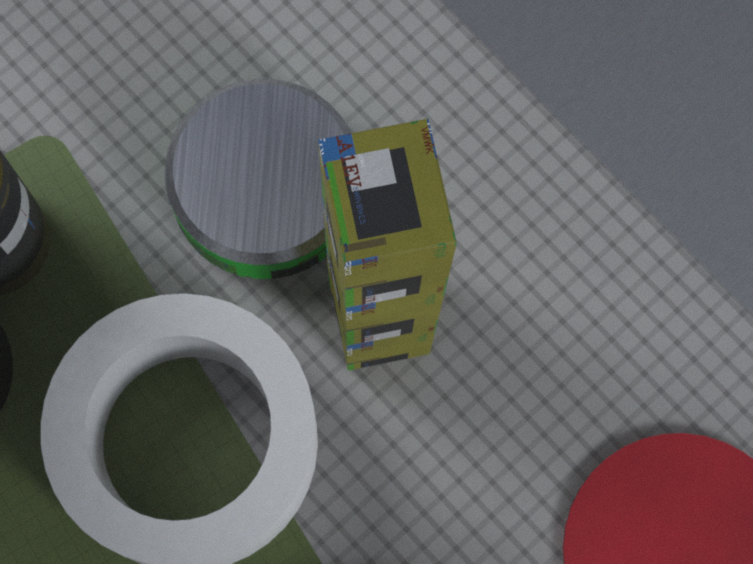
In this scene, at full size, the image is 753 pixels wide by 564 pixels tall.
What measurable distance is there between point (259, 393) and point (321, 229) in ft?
0.261

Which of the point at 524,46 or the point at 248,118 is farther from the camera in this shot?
the point at 524,46

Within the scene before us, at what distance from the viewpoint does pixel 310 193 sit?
67.5 centimetres

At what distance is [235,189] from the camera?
675mm

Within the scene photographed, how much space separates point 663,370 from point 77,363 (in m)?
0.256

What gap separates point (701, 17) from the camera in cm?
169.5

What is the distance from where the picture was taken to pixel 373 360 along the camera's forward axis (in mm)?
682

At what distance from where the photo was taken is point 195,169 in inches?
26.66

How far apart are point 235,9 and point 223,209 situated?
113 millimetres

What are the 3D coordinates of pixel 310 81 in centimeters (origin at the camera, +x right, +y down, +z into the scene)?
(-3.1, -9.3, 72.4)

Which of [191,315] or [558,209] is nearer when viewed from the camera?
[191,315]

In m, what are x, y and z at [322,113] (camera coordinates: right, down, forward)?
(-0.023, -0.074, 0.684)

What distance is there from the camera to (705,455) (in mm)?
682

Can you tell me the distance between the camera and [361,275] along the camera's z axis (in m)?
0.524

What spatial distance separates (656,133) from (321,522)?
3.509ft

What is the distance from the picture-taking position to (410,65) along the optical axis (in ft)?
2.385

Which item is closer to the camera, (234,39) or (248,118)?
(248,118)
